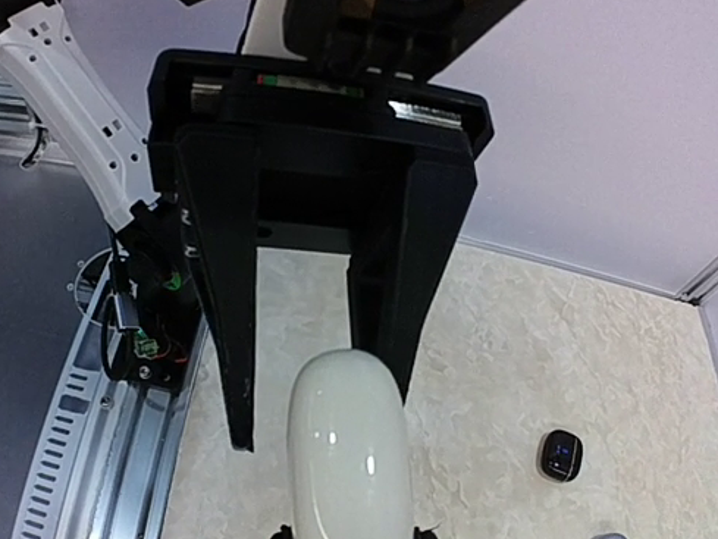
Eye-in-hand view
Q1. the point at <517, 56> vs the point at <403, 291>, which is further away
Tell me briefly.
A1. The point at <517, 56> is more distant.

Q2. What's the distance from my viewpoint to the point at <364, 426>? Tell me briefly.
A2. Roughly 8.5 centimeters from the viewpoint.

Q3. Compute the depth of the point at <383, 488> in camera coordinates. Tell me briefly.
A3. 7.9 centimeters.

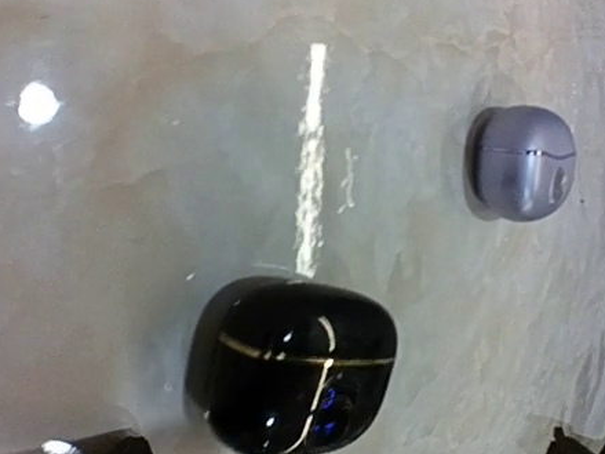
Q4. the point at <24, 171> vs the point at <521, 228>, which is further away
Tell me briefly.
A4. The point at <521, 228> is more distant.

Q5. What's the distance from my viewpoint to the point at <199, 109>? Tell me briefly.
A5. Roughly 10.0 centimeters from the viewpoint.

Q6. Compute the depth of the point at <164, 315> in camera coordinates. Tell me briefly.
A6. 10.2 centimeters.

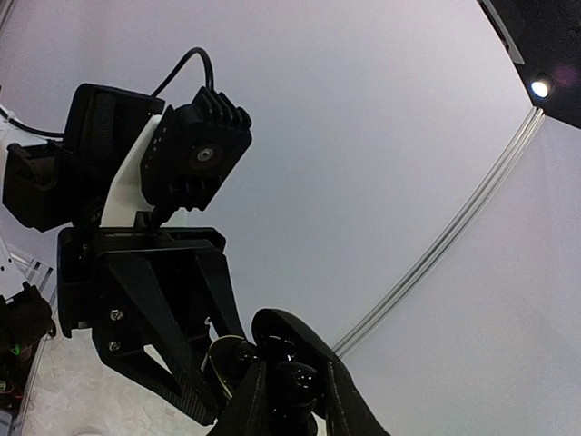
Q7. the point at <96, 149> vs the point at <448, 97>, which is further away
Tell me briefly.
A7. The point at <448, 97> is more distant.

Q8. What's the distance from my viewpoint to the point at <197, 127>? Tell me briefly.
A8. Roughly 10.8 centimeters from the viewpoint.

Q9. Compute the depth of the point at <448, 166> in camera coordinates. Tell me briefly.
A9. 63.2 centimeters.

